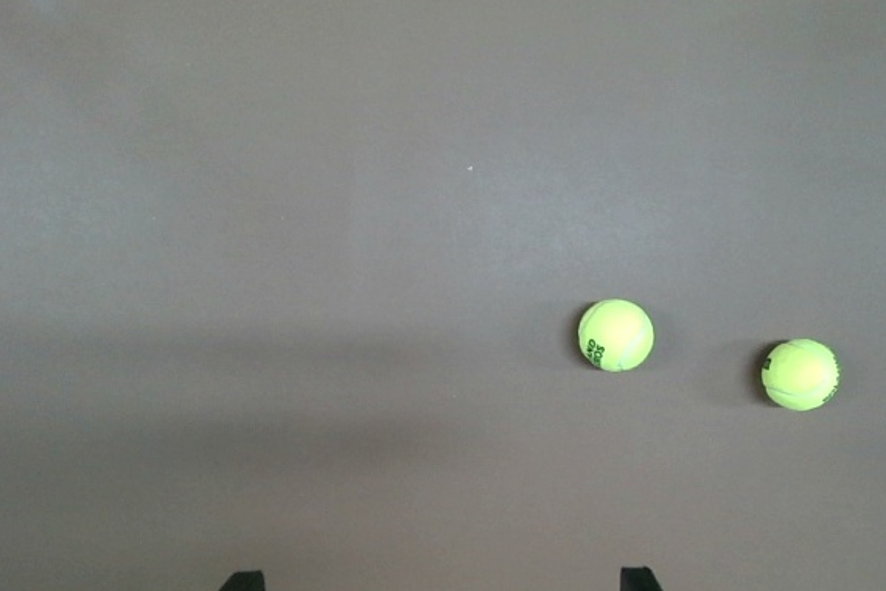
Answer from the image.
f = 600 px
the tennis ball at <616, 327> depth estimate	55.0 centimetres
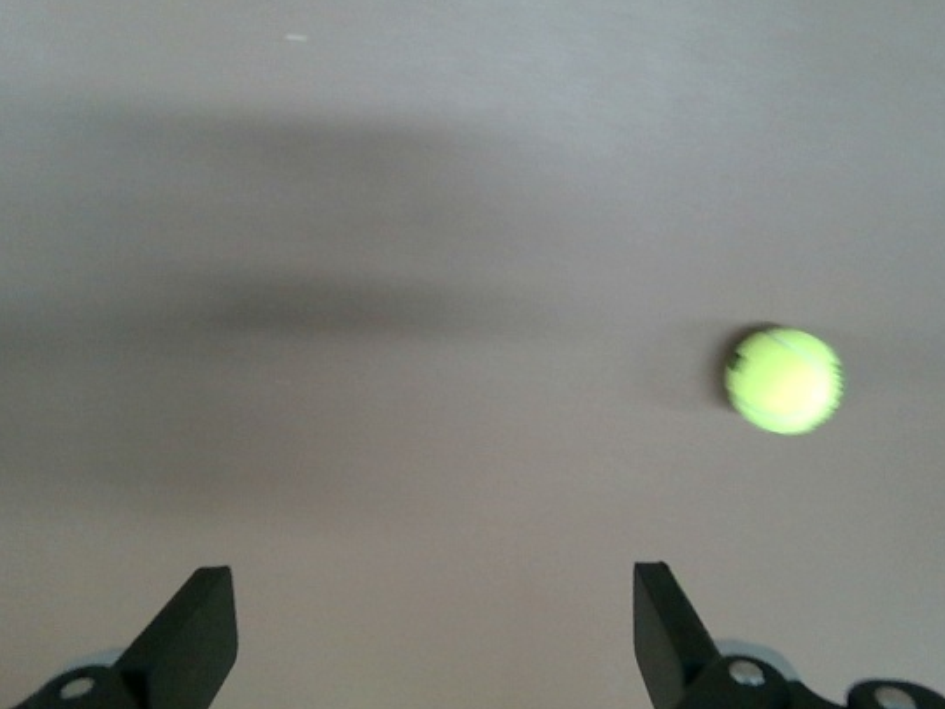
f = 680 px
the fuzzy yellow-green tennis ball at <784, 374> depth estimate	42.5 centimetres
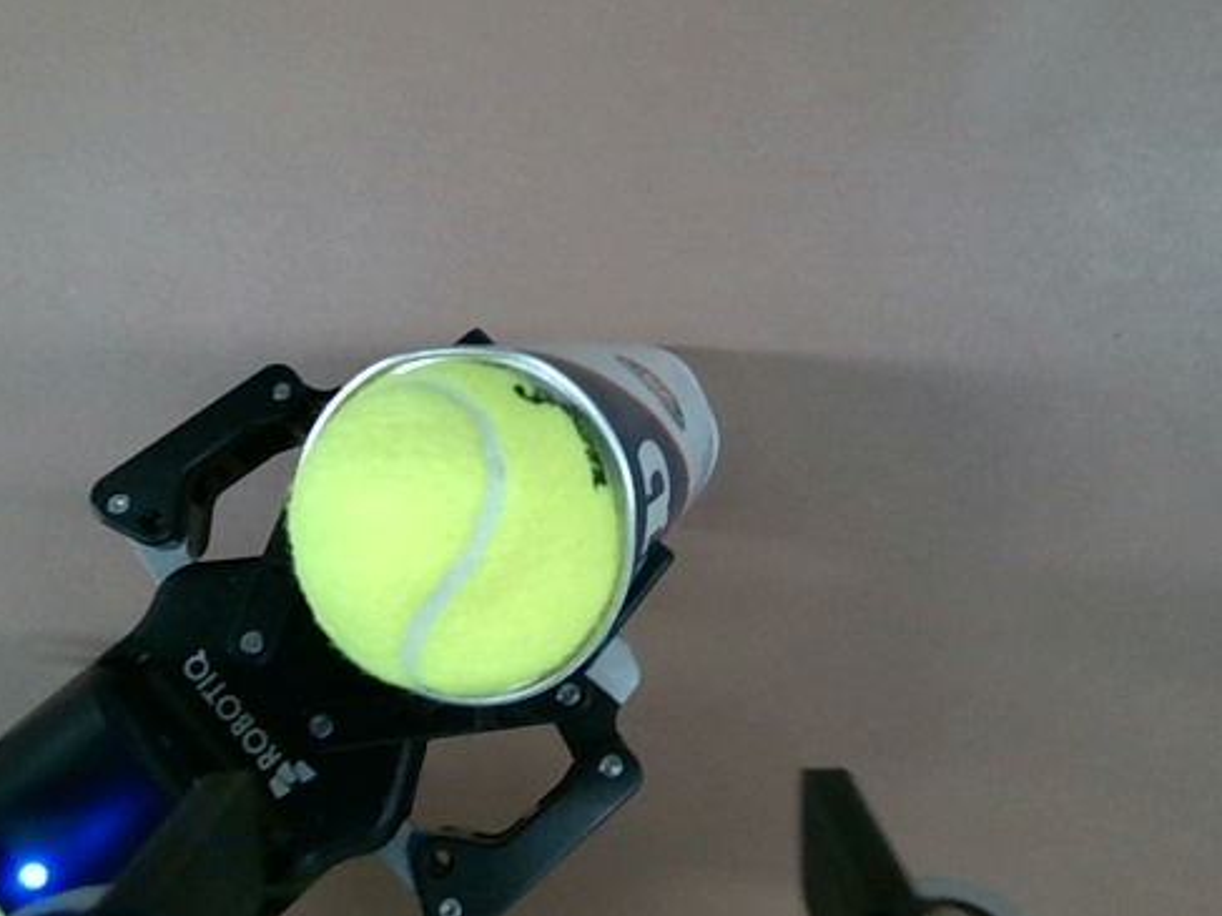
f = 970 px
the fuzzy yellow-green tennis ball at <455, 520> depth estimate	17.7 centimetres
